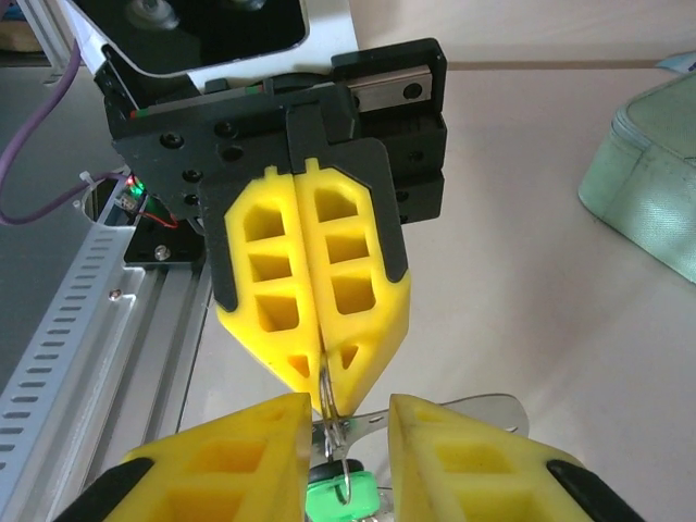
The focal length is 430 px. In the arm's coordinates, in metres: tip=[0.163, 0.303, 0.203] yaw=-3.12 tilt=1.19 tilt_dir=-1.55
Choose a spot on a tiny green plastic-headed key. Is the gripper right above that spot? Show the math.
Tiny green plastic-headed key: pixel (324, 506)
Going straight down, the gripper lands at: (351, 429)
Offset right in the picture ≈ -0.007 m
Offset up in the picture ≈ -0.013 m
Picture right, in the arm's axes = (cos(yaw), sin(yaw)) = (cos(-3.12), sin(-3.12)) = (-1.000, -0.022)
Picture up, in the arm's axes = (-sin(yaw), cos(yaw)) = (0.022, -1.000)
Move = offset right × picture right + offset up × picture up = -0.007 × (-1.000, -0.022) + (-0.013) × (0.022, -1.000) = (0.007, 0.013) m
Goal = tip + move = (0.163, 0.303) + (0.007, 0.013) = (0.170, 0.316) m
Length of the move = √(0.007² + 0.013²) = 0.015 m
Lined up (within 0.02 m)? 0.015 < 0.02, so yes
